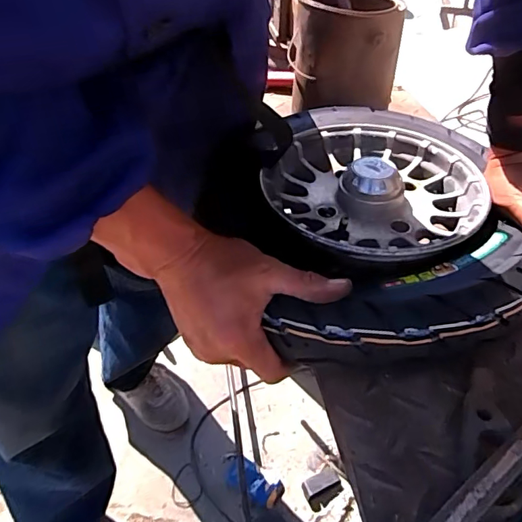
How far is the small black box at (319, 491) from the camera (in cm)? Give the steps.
Edge pixels: (306, 500), (340, 476)
True size ≈ 8.4 cm
Size in the image = √((340 − 306)² + (500 − 476)²) = 42 px
Focal length ≈ 470 px
Distance from the camera = focal length × true size ÷ size in the image = 470 × 8.4 ÷ 42 = 94.0 cm
